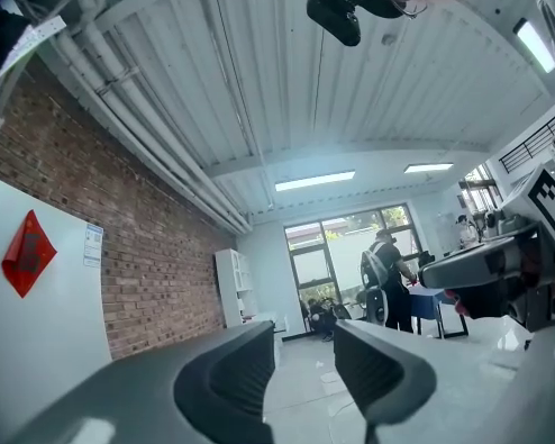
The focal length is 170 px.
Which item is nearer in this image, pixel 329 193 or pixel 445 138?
pixel 445 138

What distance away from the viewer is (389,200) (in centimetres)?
369.7

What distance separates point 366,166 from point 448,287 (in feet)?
10.348

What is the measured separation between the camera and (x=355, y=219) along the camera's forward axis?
3981 mm

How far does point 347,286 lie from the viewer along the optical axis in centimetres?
347.3

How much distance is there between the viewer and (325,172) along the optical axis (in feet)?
9.093

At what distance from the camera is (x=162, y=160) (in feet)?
4.691

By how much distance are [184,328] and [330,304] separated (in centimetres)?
227.2

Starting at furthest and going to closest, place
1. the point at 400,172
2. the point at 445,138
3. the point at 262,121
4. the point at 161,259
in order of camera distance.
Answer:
the point at 400,172
the point at 445,138
the point at 262,121
the point at 161,259

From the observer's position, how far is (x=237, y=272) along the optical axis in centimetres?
253.8

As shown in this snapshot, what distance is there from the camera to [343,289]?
3460 millimetres

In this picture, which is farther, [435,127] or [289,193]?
[289,193]

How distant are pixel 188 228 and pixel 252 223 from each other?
1.835 meters

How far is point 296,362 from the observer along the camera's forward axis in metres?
1.998

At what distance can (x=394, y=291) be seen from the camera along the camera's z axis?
4.421 feet

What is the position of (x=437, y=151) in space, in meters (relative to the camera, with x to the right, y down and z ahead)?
(2.578, -1.258, 1.998)

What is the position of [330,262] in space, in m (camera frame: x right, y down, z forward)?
(1.221, 0.933, 3.703)

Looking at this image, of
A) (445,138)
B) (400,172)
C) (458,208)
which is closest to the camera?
(445,138)

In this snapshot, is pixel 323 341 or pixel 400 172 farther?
pixel 400 172

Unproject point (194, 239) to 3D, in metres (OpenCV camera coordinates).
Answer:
(-1.085, 0.221, 2.153)

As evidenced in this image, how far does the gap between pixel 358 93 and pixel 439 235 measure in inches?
150.51

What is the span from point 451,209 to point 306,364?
5.462 m

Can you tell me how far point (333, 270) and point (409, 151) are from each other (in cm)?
283.4
